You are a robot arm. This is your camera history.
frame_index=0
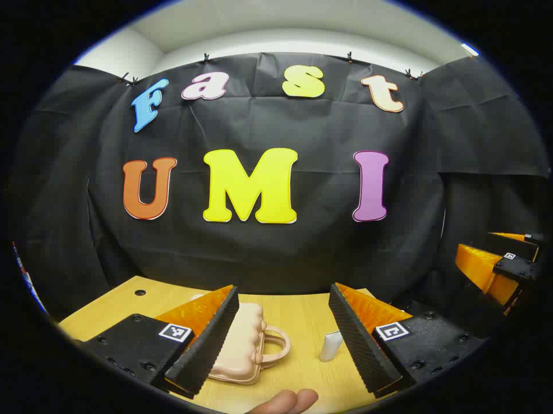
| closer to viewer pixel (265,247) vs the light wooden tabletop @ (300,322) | light wooden tabletop @ (300,322) |
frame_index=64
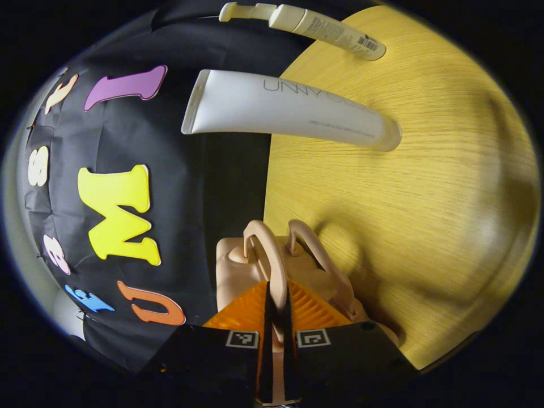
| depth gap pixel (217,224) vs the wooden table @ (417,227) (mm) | 348 |
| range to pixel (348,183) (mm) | 205 |
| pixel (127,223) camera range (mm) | 399 |
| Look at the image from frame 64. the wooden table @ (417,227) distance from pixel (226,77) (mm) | 185 |
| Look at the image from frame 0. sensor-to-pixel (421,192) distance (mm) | 571 |
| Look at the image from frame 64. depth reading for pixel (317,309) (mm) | 84 |
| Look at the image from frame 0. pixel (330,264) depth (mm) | 599 |
